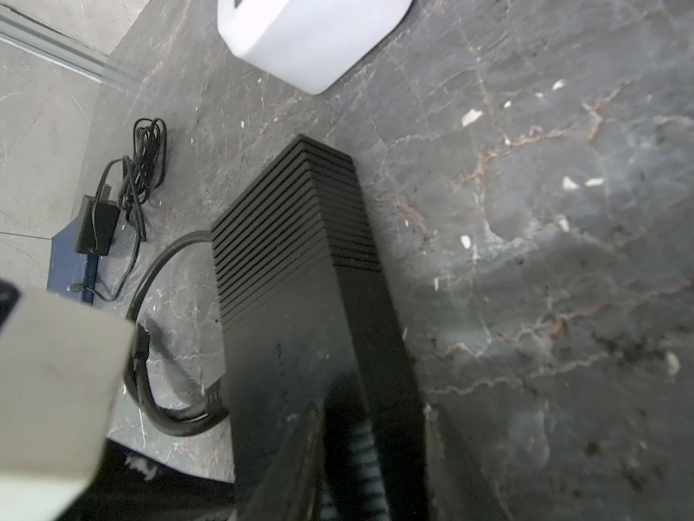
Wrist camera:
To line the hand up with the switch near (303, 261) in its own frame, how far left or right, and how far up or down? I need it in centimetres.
2 to the left / 3 up
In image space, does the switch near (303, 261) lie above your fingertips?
yes
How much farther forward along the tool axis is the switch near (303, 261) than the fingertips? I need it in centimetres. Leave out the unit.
3
